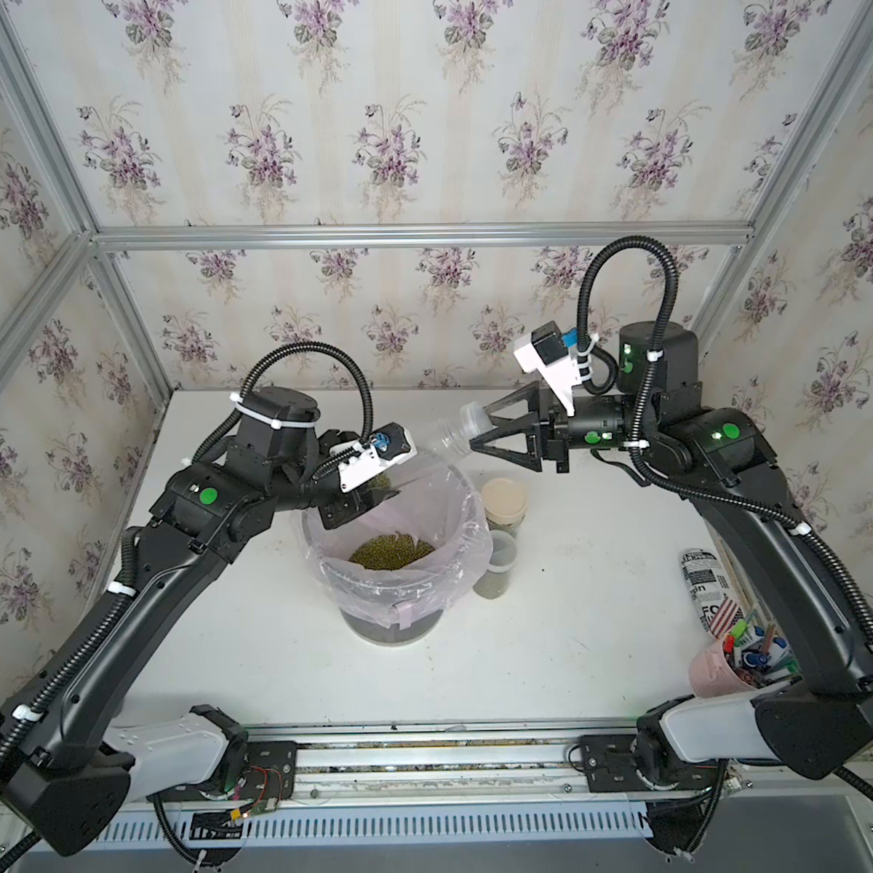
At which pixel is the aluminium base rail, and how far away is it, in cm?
(451, 787), 73.8 cm
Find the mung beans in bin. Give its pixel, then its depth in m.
(388, 552), 0.933 m
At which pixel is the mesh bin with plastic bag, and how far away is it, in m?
(393, 569), 0.661 m
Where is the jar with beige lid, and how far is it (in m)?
(505, 508), 0.856 m
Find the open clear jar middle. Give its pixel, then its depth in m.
(492, 585), 0.903 m
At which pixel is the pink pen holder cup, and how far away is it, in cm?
(711, 673), 76.3 cm
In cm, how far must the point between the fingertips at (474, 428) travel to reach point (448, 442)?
3.8
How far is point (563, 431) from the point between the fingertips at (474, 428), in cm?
11.1
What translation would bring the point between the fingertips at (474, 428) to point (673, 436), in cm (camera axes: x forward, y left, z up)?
-12.6, -16.4, -1.0
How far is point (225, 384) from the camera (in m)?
1.25
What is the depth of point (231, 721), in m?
0.68
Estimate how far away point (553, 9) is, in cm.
75.8
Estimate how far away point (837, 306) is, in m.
0.83
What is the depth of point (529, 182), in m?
0.94
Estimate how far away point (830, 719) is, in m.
0.41
